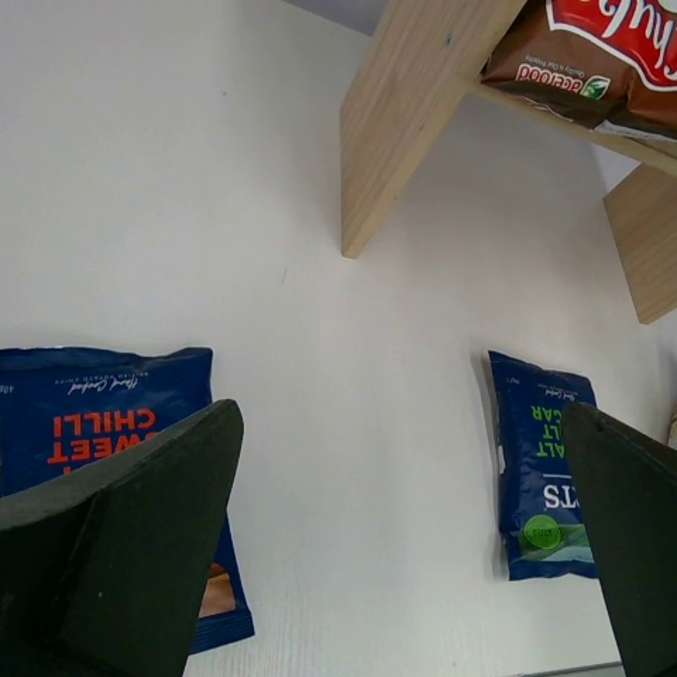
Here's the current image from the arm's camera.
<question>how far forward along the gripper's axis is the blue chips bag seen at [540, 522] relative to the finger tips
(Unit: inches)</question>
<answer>3.9 inches</answer>
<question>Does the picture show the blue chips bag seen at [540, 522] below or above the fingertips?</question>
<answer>below</answer>
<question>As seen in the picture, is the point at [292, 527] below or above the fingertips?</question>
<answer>below</answer>
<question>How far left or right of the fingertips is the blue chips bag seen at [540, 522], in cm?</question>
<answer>10.6 centimetres to the right</answer>
